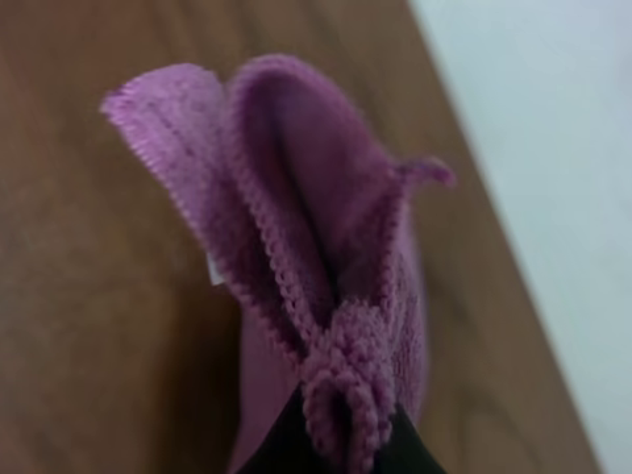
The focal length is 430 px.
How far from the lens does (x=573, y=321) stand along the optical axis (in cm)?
30.5

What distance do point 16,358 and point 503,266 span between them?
262mm

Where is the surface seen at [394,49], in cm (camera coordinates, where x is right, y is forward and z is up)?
(4.4, 23.7, 10.5)

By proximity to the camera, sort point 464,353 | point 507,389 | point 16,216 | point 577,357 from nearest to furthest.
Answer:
1. point 16,216
2. point 464,353
3. point 507,389
4. point 577,357

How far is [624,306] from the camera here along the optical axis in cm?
27.6

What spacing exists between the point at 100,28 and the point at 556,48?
0.229 metres

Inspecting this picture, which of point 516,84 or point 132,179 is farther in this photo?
point 516,84

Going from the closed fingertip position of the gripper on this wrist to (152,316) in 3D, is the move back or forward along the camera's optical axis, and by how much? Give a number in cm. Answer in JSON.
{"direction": "forward", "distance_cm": 6.1}

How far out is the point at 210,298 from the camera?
168 mm

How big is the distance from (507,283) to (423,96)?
0.445ft

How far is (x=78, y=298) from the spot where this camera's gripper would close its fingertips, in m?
0.097

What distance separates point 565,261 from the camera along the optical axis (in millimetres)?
288

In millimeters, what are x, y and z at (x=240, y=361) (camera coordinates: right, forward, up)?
(-30, 173, -50)

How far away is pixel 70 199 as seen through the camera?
0.477 feet

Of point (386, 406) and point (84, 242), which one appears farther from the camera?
point (84, 242)

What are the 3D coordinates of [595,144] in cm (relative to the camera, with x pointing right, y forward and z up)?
(16.6, 24.3, 5.5)

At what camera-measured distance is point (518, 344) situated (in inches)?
11.06

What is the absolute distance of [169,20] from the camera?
168 millimetres

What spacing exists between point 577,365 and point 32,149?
368mm

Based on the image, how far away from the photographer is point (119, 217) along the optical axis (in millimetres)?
153

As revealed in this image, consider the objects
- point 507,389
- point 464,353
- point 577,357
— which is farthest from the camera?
point 577,357

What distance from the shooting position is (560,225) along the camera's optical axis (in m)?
0.279

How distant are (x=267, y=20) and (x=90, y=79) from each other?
0.269 feet

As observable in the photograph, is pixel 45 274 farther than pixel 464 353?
No

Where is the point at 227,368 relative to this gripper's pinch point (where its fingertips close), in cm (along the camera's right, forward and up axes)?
(-3.9, 7.5, -1.7)

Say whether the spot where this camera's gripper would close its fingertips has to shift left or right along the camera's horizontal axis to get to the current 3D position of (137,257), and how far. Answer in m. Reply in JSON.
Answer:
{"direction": "left", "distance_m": 0.068}
